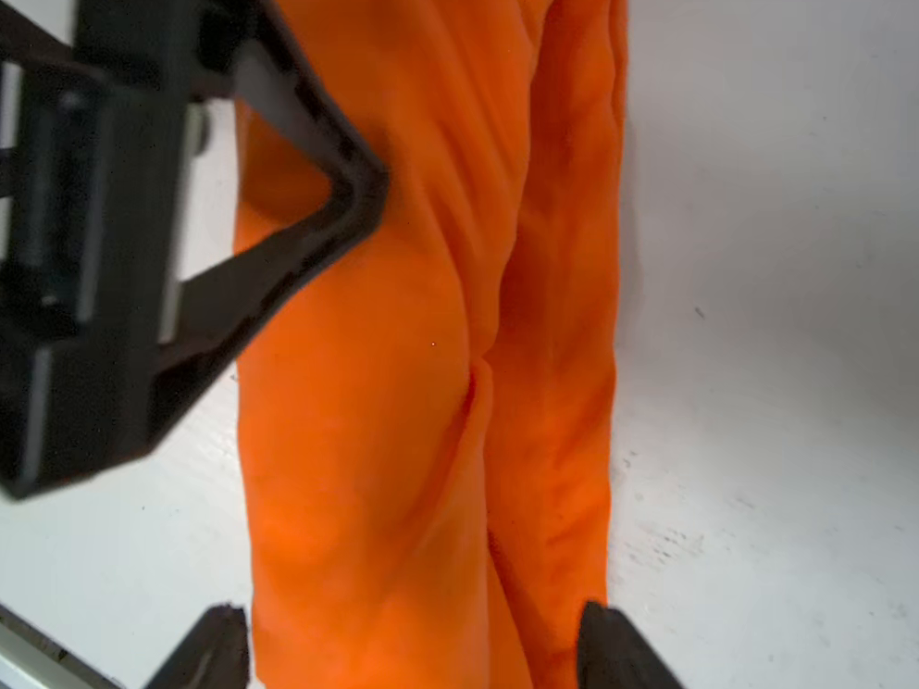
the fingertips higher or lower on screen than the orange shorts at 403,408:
Lower.
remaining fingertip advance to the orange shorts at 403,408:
43 mm.
